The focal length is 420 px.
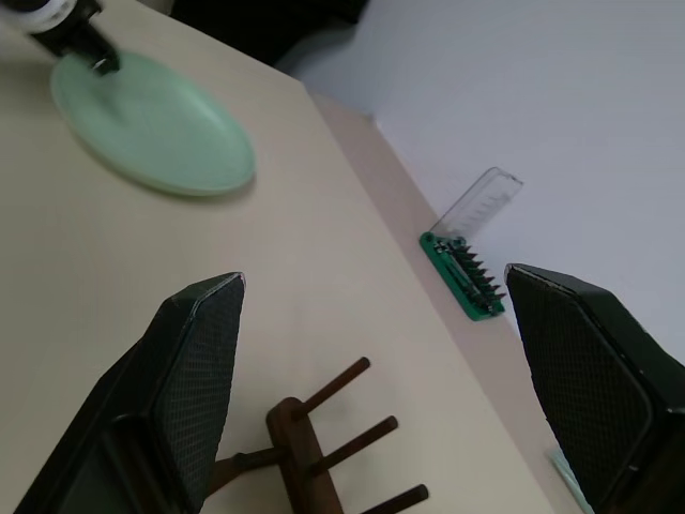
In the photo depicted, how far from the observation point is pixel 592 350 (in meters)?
0.07

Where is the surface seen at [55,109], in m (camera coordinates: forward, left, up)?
(0.347, 0.235, 0.123)

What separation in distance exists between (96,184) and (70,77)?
0.388 feet

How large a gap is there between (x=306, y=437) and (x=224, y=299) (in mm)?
226

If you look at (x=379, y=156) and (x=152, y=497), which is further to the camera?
(x=379, y=156)

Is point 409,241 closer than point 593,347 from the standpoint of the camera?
No

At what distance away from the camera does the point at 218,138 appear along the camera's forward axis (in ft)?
1.56

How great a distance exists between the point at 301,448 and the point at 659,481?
24.7cm

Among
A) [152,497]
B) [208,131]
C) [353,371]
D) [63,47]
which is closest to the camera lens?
[152,497]

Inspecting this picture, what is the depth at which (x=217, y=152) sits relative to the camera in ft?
1.50

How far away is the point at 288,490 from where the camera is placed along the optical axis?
26.7cm

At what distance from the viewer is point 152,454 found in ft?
0.20

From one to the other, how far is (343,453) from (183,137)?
0.34 m

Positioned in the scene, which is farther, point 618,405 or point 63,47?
point 63,47

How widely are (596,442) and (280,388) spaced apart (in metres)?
0.27

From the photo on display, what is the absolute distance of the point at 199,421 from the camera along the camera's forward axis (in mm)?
73

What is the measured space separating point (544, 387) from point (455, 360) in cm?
42.7

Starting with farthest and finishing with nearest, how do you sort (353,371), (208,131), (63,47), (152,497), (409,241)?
(409,241) → (208,131) → (63,47) → (353,371) → (152,497)

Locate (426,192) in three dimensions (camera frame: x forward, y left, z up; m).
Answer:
(0.802, -0.169, 0.124)

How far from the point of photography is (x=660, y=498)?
0.06 metres

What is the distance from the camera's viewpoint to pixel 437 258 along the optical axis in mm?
647

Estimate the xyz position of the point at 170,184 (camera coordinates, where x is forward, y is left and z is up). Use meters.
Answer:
(0.361, 0.143, 0.062)

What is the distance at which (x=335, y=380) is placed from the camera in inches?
10.27
